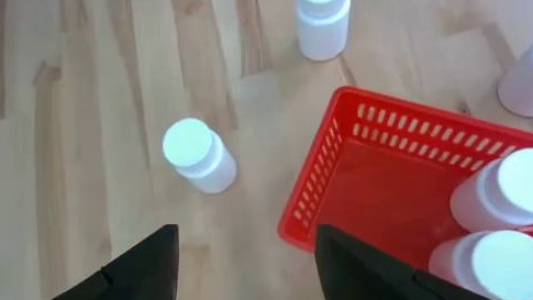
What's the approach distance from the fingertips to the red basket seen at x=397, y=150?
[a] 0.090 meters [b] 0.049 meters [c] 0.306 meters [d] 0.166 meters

[d] 0.166 meters

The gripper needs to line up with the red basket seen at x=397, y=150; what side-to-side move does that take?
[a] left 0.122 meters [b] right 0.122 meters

[b] right 0.122 meters

